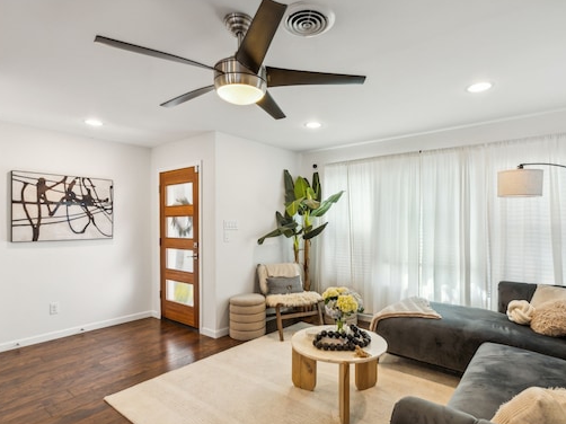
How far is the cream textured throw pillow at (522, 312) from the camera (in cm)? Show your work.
Edges: (506, 312), (533, 311)
Physical span ≈ 23.4 cm
Apparent span = √((533 − 506)² + (312 − 311)²) = 27 px
Focal length ≈ 330 px
Distance = focal length × physical span / apparent span = 330 × 23.4 / 27 = 286.0 cm
